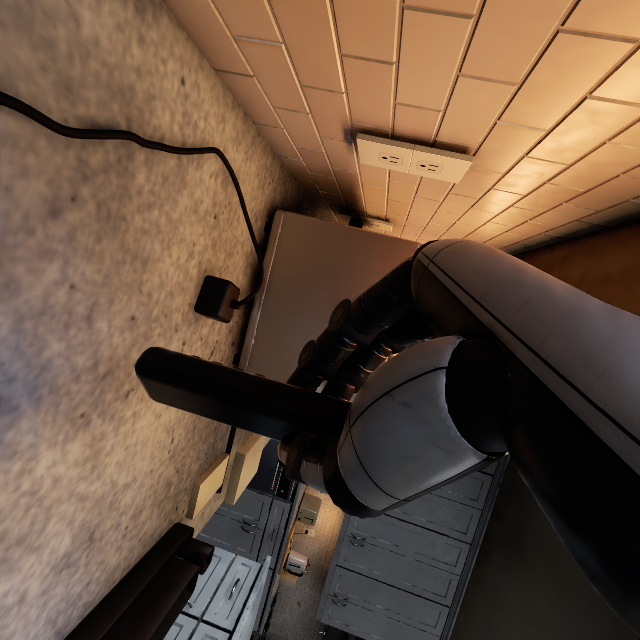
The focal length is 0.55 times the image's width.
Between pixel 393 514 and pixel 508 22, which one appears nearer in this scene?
pixel 508 22

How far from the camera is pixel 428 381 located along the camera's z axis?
0.101 metres

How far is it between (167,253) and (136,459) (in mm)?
218

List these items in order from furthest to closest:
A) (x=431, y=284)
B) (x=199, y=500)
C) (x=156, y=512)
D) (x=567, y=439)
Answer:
1. (x=199, y=500)
2. (x=156, y=512)
3. (x=431, y=284)
4. (x=567, y=439)

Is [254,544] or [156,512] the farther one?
[254,544]

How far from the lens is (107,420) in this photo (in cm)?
31.9

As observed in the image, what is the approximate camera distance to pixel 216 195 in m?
0.397

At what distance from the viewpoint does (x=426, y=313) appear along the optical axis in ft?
0.464

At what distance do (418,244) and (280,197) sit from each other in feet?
0.790

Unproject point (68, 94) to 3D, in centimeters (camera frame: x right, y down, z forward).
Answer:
(-14.2, -12.7, 20.7)

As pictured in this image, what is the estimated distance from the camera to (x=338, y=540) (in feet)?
10.819

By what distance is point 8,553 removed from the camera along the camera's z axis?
0.830 feet

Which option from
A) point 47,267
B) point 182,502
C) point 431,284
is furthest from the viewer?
point 182,502

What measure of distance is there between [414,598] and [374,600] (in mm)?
354

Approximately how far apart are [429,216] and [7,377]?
62.3 cm

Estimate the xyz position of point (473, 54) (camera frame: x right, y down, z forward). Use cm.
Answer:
(9.5, -16.3, 22.6)

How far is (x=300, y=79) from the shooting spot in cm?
30.7

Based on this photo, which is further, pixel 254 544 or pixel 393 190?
pixel 254 544

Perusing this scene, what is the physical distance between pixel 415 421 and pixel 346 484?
4.6cm

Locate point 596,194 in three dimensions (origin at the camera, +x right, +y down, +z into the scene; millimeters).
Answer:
(288, -131, 381)

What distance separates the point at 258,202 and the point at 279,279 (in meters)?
0.112

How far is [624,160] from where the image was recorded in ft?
0.990

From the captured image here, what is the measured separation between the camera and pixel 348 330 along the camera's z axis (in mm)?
208
